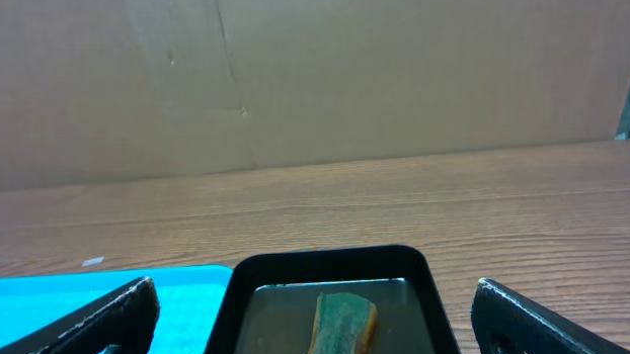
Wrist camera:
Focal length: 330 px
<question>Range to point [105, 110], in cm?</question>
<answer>61.2</answer>
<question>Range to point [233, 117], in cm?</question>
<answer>60.8</answer>
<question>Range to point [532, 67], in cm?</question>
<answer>54.1</answer>
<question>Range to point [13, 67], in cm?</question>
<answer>58.0</answer>
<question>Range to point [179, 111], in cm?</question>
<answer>60.7</answer>
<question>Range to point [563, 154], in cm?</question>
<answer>56.0</answer>
